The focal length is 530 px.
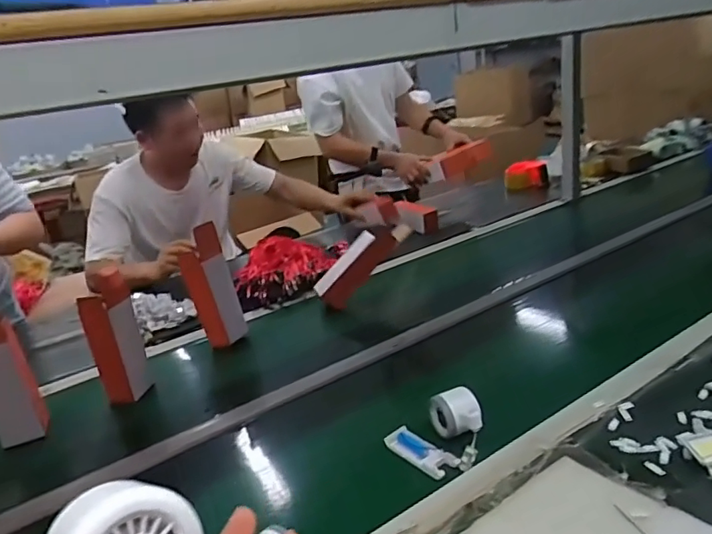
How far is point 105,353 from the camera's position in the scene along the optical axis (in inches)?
35.21

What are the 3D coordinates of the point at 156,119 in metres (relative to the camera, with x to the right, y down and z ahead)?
(-0.542, -0.401, 1.443)

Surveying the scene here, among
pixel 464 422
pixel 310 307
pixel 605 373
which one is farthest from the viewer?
pixel 605 373

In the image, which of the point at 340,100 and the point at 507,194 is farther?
the point at 507,194

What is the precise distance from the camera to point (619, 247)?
1.227m

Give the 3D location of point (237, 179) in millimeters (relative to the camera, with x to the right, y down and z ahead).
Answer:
(-395, -292, 1779)

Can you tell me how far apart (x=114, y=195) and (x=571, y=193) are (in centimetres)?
139.3

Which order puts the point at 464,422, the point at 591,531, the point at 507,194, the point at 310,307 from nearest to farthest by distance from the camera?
the point at 591,531
the point at 464,422
the point at 310,307
the point at 507,194

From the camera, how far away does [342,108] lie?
5.648ft

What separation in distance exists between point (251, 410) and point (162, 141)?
904 mm

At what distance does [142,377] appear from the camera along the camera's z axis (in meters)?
0.949

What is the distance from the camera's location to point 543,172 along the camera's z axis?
1858 millimetres

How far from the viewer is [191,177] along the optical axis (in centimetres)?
163.6

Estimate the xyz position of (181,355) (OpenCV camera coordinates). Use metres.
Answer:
(-0.339, 0.173, 1.034)

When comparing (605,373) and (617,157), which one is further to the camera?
(617,157)

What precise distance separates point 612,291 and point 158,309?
3.538 feet

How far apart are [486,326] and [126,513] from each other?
72.11 inches

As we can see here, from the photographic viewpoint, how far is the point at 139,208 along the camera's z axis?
160.3 centimetres

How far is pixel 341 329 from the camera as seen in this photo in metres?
1.232

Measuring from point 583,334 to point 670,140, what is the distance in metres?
1.157

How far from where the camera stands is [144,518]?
22.5 cm

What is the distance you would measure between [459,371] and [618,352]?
764 millimetres

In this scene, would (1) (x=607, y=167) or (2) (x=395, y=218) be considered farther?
(1) (x=607, y=167)
